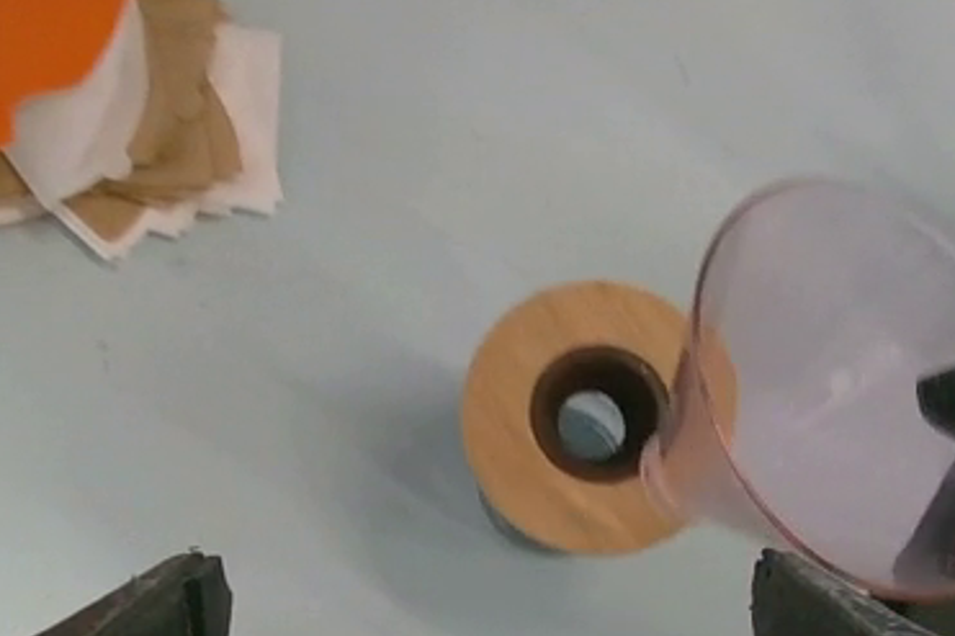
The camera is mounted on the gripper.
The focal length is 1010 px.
How far is the fingertip position from the funnel near (783, 433) in inches? Tell me briefly. Roughly 7.3 in.
